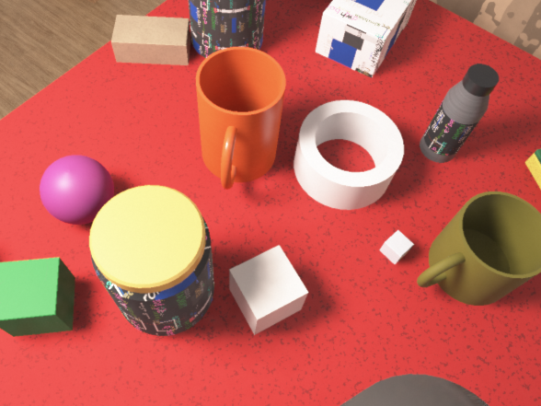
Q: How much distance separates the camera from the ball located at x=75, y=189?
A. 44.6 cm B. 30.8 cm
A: A
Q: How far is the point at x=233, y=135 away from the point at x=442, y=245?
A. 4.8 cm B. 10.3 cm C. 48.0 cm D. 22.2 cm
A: D
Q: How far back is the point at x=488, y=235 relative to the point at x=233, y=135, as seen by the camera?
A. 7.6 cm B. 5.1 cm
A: A
